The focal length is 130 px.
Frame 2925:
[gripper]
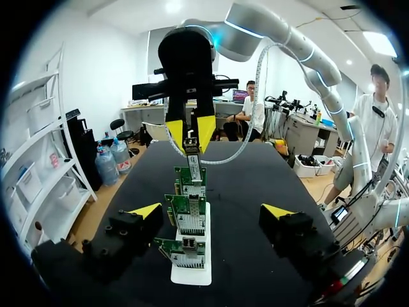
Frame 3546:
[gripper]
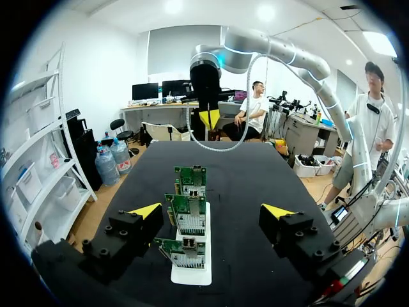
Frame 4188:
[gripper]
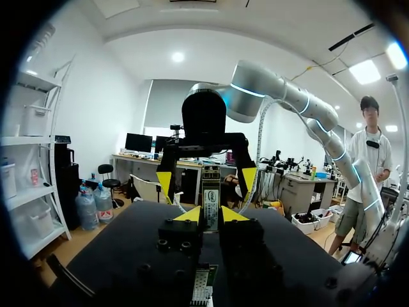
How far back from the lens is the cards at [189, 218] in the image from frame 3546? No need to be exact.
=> 9 inches
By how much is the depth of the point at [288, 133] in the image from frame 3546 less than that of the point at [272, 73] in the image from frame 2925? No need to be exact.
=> 19 inches
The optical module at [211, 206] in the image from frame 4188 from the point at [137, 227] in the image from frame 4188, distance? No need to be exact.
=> 15 inches
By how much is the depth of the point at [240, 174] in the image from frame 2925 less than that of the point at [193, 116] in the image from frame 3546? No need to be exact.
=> 72 inches
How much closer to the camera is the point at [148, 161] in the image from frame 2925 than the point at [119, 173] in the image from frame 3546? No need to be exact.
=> 39 inches
